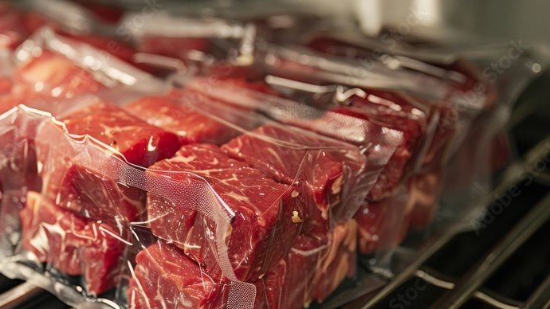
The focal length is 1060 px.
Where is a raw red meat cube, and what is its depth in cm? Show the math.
Location: (241, 196)
Opposite edges: (147, 174), (292, 242)
Apparent size = √((292 − 147)² + (242 − 174)²) = 160 px
Physical size ≈ 6.0 cm
Distance = focal length × physical size / apparent size = 1060 × 6.0 / 160 = 39.8 cm
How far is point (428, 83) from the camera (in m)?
0.490
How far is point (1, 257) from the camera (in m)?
0.469
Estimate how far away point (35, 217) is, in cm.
44.6
